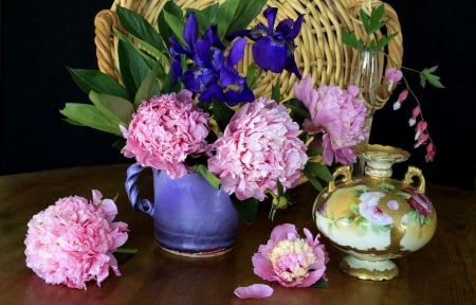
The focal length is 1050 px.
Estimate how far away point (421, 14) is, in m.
2.342
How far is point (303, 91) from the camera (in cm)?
137.1
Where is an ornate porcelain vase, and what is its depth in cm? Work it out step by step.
Position in the image: (376, 214)
Edges: (364, 279), (387, 146)
Size in pixels = sqrt((387 - 364)^2 + (279 - 146)^2) = 135 px
Actual size: about 16.8 cm
Distance from the camera = focal length * actual size / size in pixels = 1050 * 16.8 / 135 = 130.7 cm
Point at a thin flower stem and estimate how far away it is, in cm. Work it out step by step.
Position in the image: (413, 93)
Edges: (384, 52), (435, 148)
Size in pixels = sqrt((435 - 384)^2 + (148 - 52)^2) = 109 px
Actual size: about 18.3 cm
Distance from the camera = focal length * actual size / size in pixels = 1050 * 18.3 / 109 = 176.3 cm
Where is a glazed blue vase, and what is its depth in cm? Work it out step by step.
Position in the image: (186, 213)
Edges: (127, 177), (234, 243)
Size in pixels = sqrt((234 - 127)^2 + (243 - 177)^2) = 126 px
Actual size: about 16.5 cm
Distance from the camera = focal length * actual size / size in pixels = 1050 * 16.5 / 126 = 137.5 cm
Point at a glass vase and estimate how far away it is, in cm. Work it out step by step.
Position in the image: (366, 90)
Edges: (362, 175), (368, 51)
Size in pixels = sqrt((368 - 362)^2 + (175 - 51)^2) = 124 px
Actual size: about 19.4 cm
Distance from the camera = focal length * actual size / size in pixels = 1050 * 19.4 / 124 = 164.3 cm
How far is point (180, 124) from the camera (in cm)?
125.3
